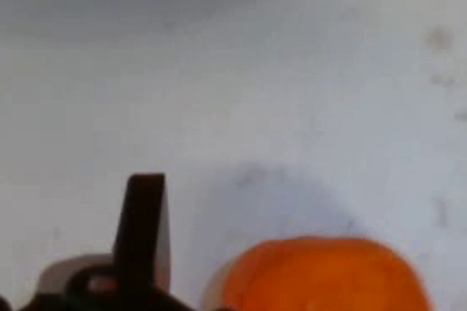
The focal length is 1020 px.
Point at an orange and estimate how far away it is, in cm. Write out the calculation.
Pixel: (335, 298)
Endpoints: (219, 306), (430, 306)
Size in the image = 430 - 219 = 211 px
True size ≈ 5.7 cm
Depth = focal length * true size / size in the image = 1020 * 5.7 / 211 = 27.6 cm
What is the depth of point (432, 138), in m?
0.33
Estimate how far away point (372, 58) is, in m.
0.34
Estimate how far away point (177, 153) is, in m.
0.32
